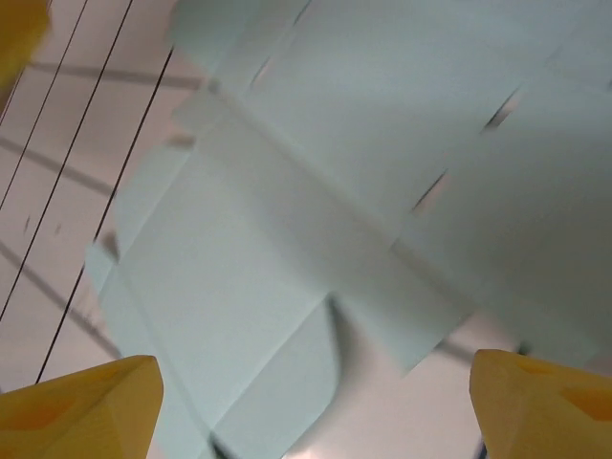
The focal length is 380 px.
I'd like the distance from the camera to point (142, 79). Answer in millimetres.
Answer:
It's roughly 323 millimetres from the lens.
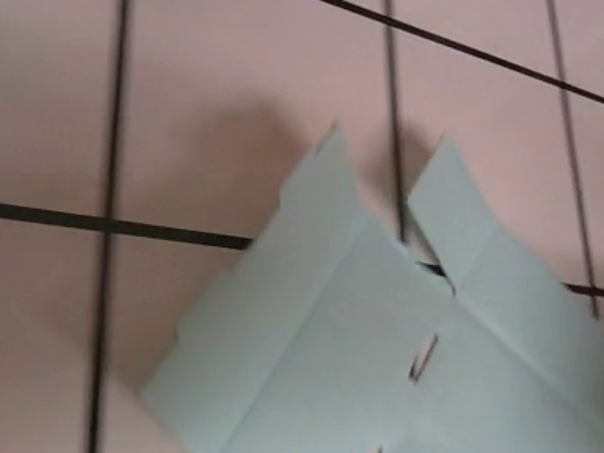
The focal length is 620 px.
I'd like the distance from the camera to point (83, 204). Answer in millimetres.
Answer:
It's roughly 171 millimetres from the lens.
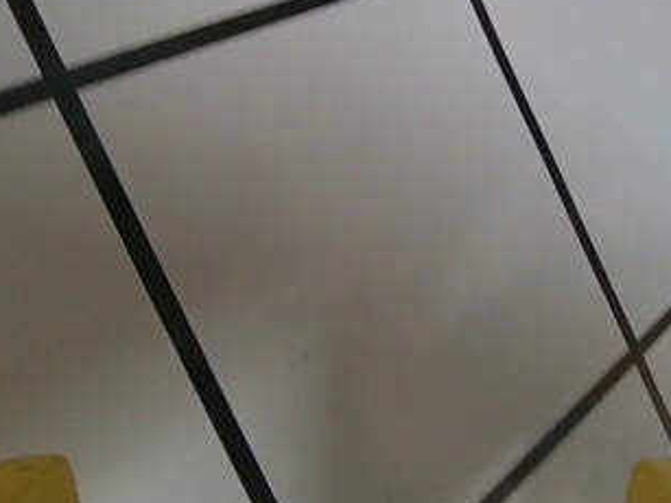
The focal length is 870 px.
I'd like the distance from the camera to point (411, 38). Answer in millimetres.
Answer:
It's roughly 176 millimetres from the lens.
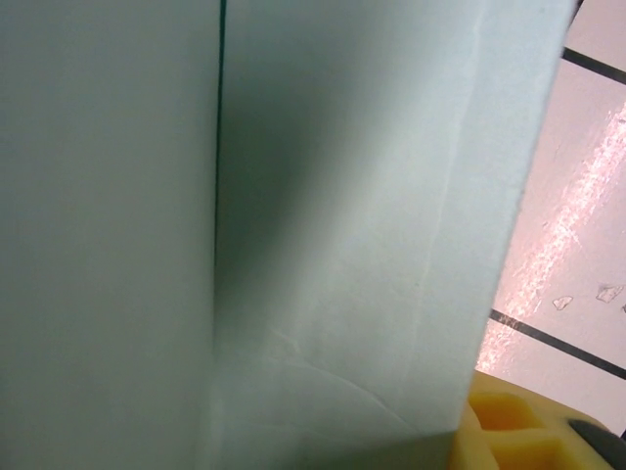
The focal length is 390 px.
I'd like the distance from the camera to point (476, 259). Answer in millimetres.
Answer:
It's roughly 56 millimetres from the lens.
